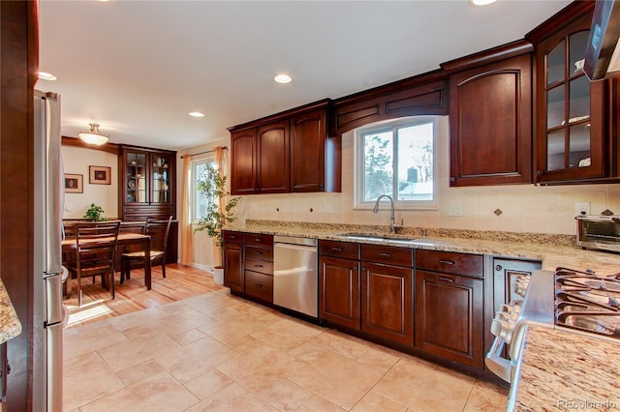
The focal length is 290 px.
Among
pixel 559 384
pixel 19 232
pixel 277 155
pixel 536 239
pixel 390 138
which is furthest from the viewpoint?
pixel 277 155

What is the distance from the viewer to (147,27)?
1.85 m

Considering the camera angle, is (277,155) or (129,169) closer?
(277,155)

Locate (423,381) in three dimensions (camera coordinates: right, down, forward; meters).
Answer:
(0.76, 1.18, 1.98)

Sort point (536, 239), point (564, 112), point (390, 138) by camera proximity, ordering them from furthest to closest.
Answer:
point (390, 138) > point (536, 239) > point (564, 112)

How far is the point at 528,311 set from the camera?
32.0 inches

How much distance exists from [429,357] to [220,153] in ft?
13.5

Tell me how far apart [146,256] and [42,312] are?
306 centimetres

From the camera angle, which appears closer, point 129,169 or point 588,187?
point 588,187

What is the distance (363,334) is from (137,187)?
5070mm

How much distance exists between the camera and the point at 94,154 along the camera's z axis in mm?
5309

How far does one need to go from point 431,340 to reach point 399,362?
294 millimetres

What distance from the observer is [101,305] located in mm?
3486

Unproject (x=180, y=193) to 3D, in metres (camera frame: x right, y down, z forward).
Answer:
(-2.64, -0.25, 6.02)

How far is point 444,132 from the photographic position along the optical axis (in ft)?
8.66

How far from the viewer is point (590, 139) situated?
5.30ft

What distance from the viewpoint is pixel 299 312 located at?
3.04 metres

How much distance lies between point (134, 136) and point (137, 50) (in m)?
3.20

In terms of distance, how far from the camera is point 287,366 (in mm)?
2168

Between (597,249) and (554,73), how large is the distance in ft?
3.64

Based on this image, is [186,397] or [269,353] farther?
[269,353]

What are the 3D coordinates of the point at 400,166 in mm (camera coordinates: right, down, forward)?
(910, -394, 2961)

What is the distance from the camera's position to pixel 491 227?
7.84ft
